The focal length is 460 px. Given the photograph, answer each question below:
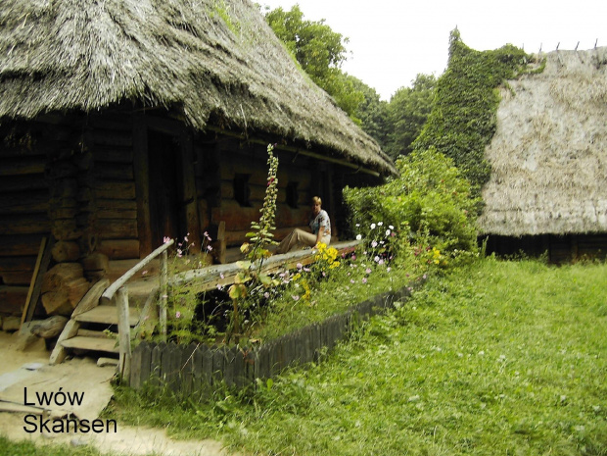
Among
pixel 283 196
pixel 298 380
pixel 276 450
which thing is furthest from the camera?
pixel 283 196

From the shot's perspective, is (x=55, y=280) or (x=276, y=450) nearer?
(x=276, y=450)

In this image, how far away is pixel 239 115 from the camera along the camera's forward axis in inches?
215

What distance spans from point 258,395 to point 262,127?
3.38m

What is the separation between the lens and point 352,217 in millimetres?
11453

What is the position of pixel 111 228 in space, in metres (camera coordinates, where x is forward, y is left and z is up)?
(5.50, 2.28, -0.01)

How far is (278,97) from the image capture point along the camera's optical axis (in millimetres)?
6898

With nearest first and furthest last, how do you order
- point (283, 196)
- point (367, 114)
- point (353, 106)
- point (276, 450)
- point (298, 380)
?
point (276, 450)
point (298, 380)
point (283, 196)
point (353, 106)
point (367, 114)

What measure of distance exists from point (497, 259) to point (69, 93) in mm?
11794

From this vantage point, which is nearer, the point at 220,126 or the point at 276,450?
the point at 276,450

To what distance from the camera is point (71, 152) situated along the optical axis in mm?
5246

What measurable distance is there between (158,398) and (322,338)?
5.65 feet

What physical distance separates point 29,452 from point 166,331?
67.1 inches

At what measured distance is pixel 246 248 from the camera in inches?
179

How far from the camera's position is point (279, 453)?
3107mm

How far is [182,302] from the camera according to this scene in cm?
451

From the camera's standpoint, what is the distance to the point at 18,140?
5277 mm

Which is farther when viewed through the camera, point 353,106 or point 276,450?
point 353,106

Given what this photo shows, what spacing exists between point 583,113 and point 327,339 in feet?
42.6

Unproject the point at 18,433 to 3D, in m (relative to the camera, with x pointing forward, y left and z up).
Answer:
(3.29, 2.03, -1.46)

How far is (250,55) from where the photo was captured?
8016 millimetres

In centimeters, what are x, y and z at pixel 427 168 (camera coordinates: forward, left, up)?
(1327, -354, 171)

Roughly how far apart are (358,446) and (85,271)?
12.2 ft
